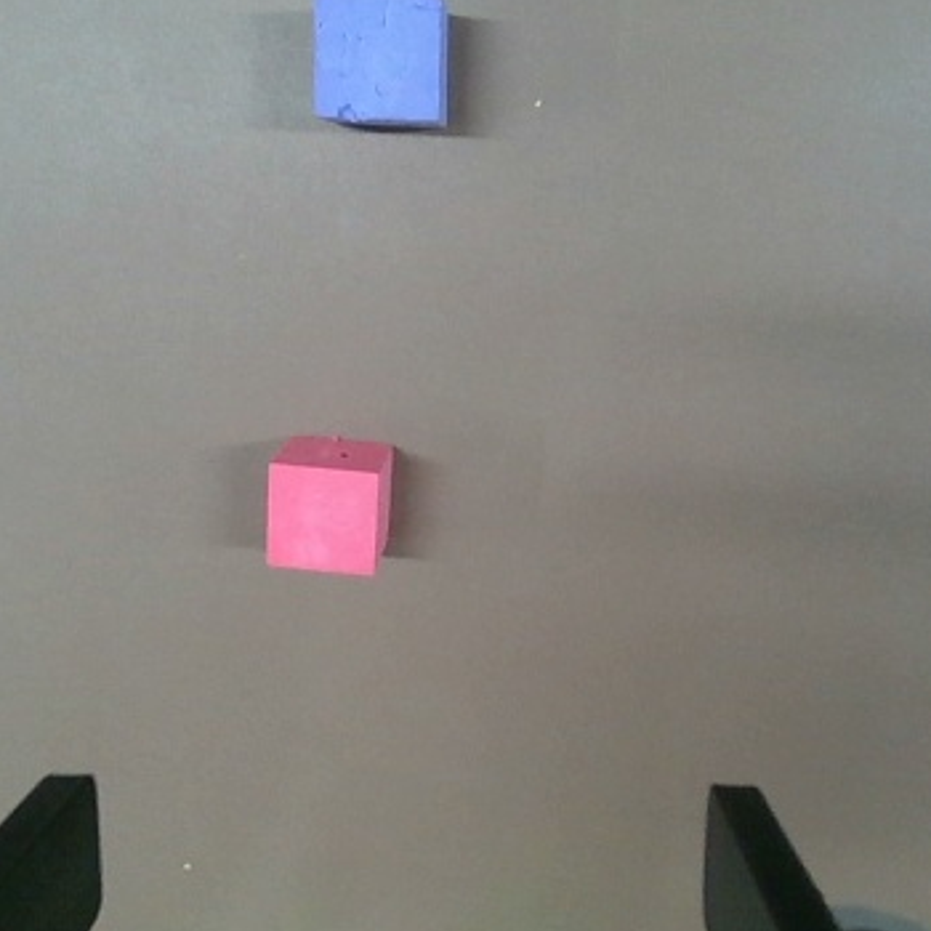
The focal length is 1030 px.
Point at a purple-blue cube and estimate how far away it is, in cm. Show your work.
Location: (381, 59)
Endpoints: (315, 58), (448, 58)
Size in pixels = 448 - 315 = 133 px
Physical size ~ 6.4 cm
Depth = focal length * physical size / size in pixels = 1030 * 6.4 / 133 = 49.6 cm
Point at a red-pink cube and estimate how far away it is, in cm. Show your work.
Location: (328, 512)
Endpoints: (321, 573), (335, 438)
Size in pixels = sqrt((335 - 321)**2 + (573 - 438)**2) = 136 px
Physical size ~ 7.8 cm
Depth = focal length * physical size / size in pixels = 1030 * 7.8 / 136 = 59.1 cm
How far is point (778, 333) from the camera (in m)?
0.577
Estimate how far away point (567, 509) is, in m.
0.609
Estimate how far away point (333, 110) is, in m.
0.502
